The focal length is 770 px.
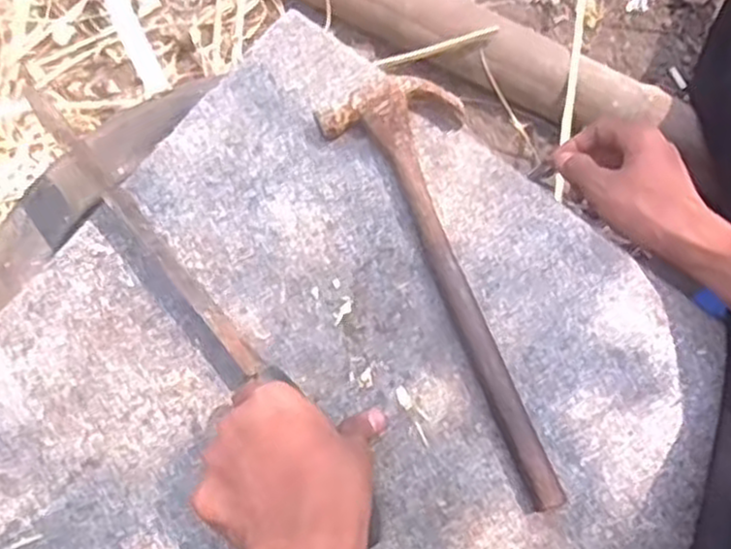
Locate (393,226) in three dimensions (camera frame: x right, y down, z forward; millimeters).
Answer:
(20, -34, 541)

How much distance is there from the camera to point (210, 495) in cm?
40.3

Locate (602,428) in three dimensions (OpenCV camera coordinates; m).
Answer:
(0.155, 0.101, 0.495)

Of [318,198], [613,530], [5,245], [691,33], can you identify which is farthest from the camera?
[691,33]

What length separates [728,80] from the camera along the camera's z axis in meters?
0.686

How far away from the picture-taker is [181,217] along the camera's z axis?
558 millimetres

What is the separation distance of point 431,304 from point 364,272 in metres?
0.052

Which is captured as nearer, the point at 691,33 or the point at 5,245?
the point at 5,245

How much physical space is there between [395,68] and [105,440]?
0.526 meters

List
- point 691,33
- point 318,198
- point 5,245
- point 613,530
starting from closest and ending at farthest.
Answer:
point 613,530, point 318,198, point 5,245, point 691,33

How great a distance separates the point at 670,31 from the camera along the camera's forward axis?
2.803ft

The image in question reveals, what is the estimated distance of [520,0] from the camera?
0.884 metres

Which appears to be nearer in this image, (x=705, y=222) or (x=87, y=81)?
(x=705, y=222)

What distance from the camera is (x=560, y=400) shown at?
502mm

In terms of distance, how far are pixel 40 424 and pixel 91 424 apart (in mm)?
34

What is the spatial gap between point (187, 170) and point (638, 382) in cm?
34.7

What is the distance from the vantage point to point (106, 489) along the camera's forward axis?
0.515 m

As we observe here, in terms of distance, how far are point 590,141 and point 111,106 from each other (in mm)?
558

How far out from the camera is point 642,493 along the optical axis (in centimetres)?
48.3

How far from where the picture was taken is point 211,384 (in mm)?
526

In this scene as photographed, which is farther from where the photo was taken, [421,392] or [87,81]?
[87,81]

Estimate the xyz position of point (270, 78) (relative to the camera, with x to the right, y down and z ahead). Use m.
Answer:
(-0.069, -0.145, 0.578)

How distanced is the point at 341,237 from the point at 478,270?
9.8 centimetres
